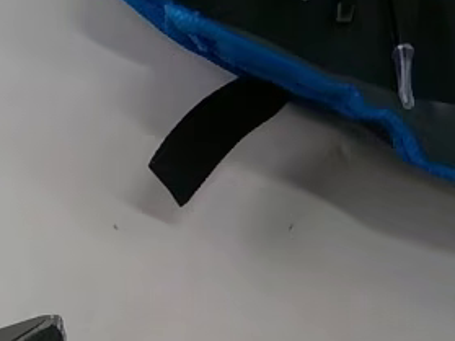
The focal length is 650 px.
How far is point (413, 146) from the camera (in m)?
0.17
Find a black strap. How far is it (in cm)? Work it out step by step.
Location: (240, 106)
Edge pixels: (193, 108), (232, 147)
Apparent span = √((232 − 193)² + (147 − 108)²) = 55 px
Real span ≈ 1.6 cm
Depth = focal length × real span / apparent span = 650 × 1.6 / 55 = 18.9 cm
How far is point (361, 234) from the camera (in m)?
0.17
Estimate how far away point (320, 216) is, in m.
0.17
